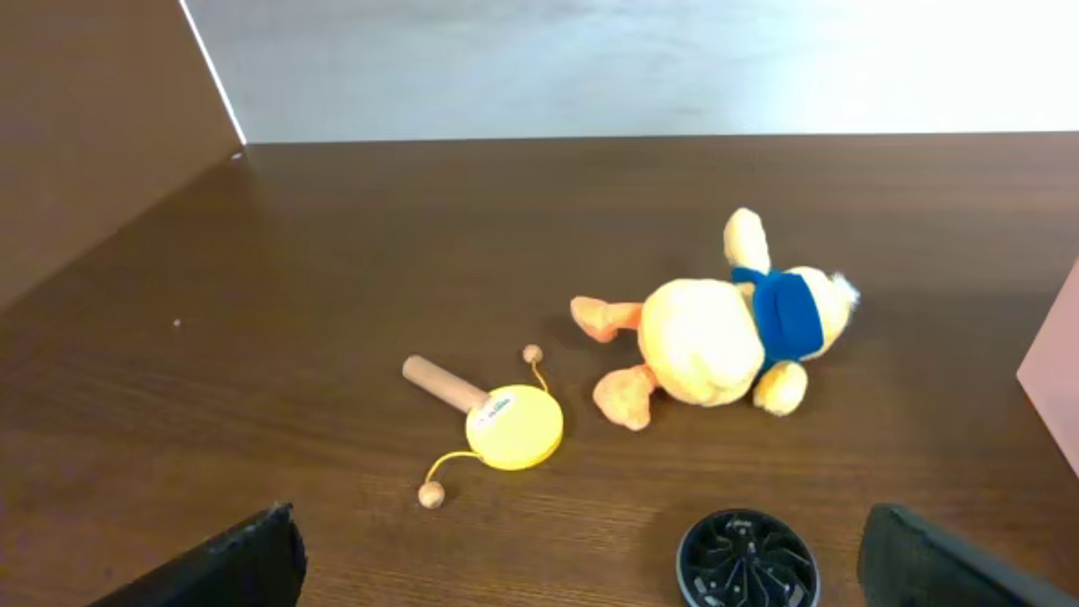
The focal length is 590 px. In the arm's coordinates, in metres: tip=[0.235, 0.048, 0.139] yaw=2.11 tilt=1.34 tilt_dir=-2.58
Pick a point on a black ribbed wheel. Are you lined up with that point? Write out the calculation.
Black ribbed wheel: at (748, 567)
Spot straight below the gripper: below the picture
Offset right in the picture ~ 0.050 m
Offset up in the picture ~ 0.062 m
Picture right, in the arm's axes = (cos(yaw), sin(yaw)) = (cos(2.11), sin(2.11)) = (-0.513, 0.858)
Picture up, in the arm's axes = (-sin(yaw), cos(yaw)) = (-0.858, -0.513)
Move = offset right * picture right + offset up * picture up = 0.050 * (-0.513, 0.858) + 0.062 * (-0.858, -0.513) = (-0.079, 0.011) m
Target = tip + move = (0.235, 0.048) + (-0.079, 0.011) = (0.156, 0.059) m
Distance to move = sqrt((-0.079)**2 + 0.011**2) = 0.080 m
Lined up (within 0.02 m)? 0.080 >= 0.02, so no
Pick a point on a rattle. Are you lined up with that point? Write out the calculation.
Rattle: at (513, 416)
Spot straight below the gripper: below the picture
Offset right in the picture ~ -0.050 m
Offset up in the picture ~ 0.157 m
Picture right, in the arm's axes = (cos(yaw), sin(yaw)) = (cos(2.11), sin(2.11)) = (-0.513, 0.858)
Picture up, in the arm's axes = (-sin(yaw), cos(yaw)) = (-0.858, -0.513)
Move = offset right * picture right + offset up * picture up = -0.050 * (-0.513, 0.858) + 0.157 * (-0.858, -0.513) = (-0.109, -0.123) m
Target = tip + move = (0.235, 0.048) + (-0.109, -0.123) = (0.126, -0.075) m
Distance to move = sqrt((-0.109)**2 + (-0.123)**2) = 0.164 m
Lined up (within 0.02 m)? 0.164 >= 0.02, so no
